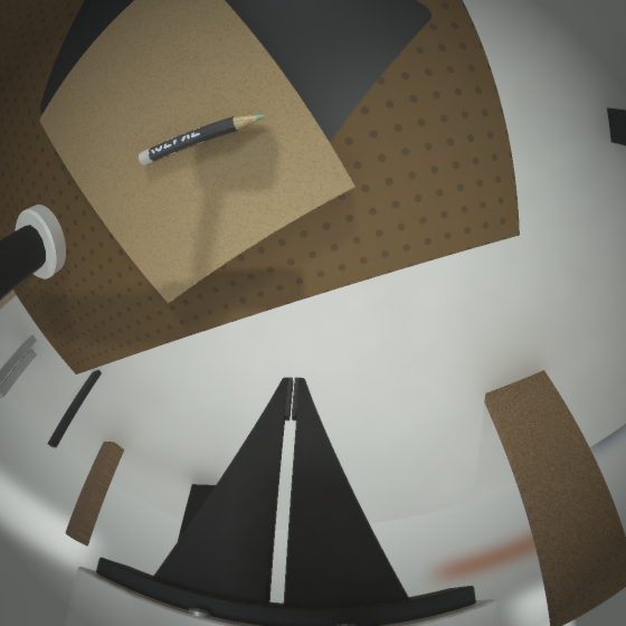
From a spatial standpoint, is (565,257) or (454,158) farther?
(565,257)

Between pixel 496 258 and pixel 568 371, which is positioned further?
pixel 568 371

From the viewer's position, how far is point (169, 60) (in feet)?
0.394

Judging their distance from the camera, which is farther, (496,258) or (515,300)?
(515,300)

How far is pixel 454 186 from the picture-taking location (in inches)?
7.60

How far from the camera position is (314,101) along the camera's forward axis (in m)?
0.163

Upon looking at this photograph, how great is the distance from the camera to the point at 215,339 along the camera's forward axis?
1289mm

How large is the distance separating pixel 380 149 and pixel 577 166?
132.7 cm

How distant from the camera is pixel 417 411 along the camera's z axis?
1.578 meters

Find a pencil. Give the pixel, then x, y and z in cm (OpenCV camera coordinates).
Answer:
(196, 138), at (-7.7, -11.5, 14.8)

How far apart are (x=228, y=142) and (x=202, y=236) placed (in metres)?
0.074

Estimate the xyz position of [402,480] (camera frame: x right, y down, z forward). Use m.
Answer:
(0.848, 1.575, 2.227)

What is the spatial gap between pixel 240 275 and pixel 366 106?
0.177 meters

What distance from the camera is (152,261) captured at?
0.211 meters

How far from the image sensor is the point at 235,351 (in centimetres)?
132.8

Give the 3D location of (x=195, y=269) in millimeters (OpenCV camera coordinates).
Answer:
(-97, -35, 215)

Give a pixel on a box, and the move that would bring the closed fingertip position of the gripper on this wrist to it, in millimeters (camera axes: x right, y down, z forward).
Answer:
(201,181), offset (-72, -122, 61)

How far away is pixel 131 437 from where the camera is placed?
2027 millimetres

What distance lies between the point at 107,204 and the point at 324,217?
18.6 centimetres
